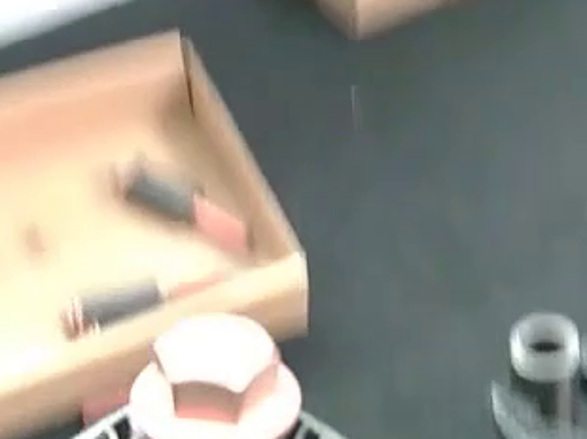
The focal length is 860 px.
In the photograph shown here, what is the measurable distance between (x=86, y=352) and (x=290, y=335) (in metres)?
0.096

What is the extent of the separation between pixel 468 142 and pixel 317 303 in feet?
0.469

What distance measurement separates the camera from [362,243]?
446 millimetres

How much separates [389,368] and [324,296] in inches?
1.98

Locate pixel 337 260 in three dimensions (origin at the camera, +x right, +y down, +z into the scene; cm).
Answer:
(2.3, 2.1, 43.8)

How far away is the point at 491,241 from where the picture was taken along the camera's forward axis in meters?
0.448

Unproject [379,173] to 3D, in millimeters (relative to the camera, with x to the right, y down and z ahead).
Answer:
(48, -26, 479)

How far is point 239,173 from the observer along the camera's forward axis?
455mm

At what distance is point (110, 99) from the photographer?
19.71 inches

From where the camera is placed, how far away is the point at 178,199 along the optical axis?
0.458 meters

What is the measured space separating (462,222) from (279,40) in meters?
0.179

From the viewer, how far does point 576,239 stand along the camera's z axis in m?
0.450

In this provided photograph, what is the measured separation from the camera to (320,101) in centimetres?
51.6

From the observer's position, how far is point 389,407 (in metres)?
0.383

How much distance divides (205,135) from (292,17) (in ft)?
0.377

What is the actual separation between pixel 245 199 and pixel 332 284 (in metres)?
0.068

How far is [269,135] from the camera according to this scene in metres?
0.497

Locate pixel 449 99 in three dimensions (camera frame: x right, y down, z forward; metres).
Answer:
(0.093, -0.071, 0.518)
